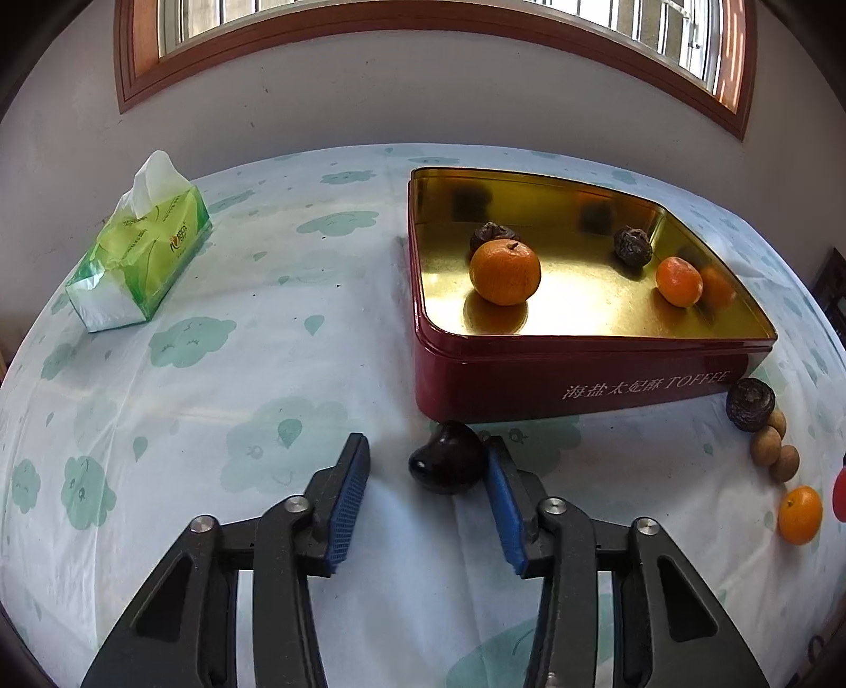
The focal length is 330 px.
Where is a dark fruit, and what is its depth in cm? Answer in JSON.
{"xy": [448, 464], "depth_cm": 10.6}
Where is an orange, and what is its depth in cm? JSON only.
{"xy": [503, 266], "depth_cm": 16.4}
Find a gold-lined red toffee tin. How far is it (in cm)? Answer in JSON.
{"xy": [597, 340], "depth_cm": 10.1}
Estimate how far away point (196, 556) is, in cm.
5.1
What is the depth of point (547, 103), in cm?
45.1
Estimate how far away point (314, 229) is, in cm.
24.3
